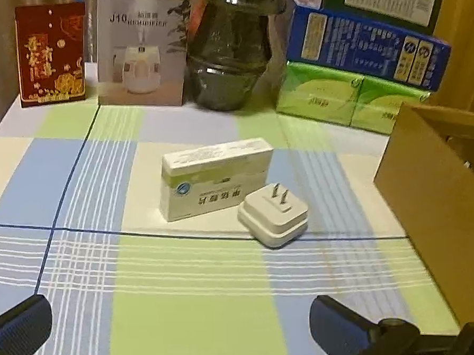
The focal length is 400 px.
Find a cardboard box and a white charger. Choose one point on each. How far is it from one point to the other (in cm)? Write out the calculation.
Cardboard box: pixel (454, 205), depth ≈ 33.2 cm
White charger: pixel (274, 217), depth ≈ 38.8 cm
Difference in the image plane ≈ 18.5 cm
Depth difference = 38.8 - 33.2 = 5.6 cm
Total distance = √(difference in the image plane² + depth difference²) = √(18.5² + 5.6²) = 19.3 cm
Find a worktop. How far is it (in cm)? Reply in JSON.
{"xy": [200, 342], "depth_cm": 30.5}
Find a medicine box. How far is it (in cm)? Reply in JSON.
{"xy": [216, 179], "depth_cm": 39.6}
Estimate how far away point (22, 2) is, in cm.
130.7
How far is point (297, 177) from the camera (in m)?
0.488
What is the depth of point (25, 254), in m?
0.358
